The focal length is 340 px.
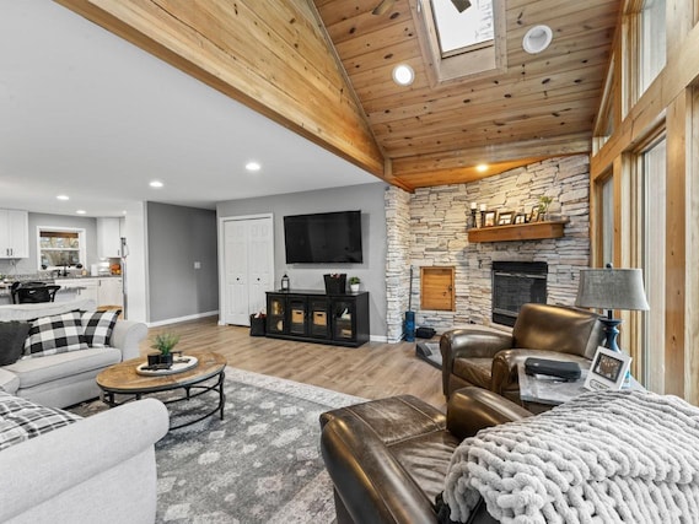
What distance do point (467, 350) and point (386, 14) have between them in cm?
289

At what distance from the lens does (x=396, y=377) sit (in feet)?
11.2

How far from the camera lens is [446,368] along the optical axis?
107 inches

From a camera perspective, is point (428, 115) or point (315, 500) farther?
point (428, 115)

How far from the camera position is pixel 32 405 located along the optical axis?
1655 mm

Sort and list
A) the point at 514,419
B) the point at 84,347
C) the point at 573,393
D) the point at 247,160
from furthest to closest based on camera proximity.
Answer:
the point at 247,160 → the point at 84,347 → the point at 573,393 → the point at 514,419

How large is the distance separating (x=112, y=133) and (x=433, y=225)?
4.09 metres

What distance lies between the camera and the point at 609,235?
323 centimetres

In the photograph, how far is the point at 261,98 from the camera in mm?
2233

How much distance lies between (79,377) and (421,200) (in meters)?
4.62

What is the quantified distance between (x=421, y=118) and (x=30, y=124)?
139 inches

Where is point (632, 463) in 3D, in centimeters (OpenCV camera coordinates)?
(51, 36, 61)

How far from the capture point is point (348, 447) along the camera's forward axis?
109 cm

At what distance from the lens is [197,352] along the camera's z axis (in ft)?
9.18

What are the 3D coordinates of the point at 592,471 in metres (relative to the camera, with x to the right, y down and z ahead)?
(0.42, 0.36, 0.59)

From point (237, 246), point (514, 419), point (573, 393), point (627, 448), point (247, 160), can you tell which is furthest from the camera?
point (237, 246)

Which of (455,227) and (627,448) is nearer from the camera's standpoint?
(627,448)

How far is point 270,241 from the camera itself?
566cm

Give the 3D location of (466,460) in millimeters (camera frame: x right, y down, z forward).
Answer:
(247, 422, 720)

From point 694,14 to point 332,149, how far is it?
2.40m

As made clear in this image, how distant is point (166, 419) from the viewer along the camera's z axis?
1.45 metres

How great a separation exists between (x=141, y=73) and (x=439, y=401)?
3.11 m

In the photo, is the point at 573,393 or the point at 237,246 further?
the point at 237,246
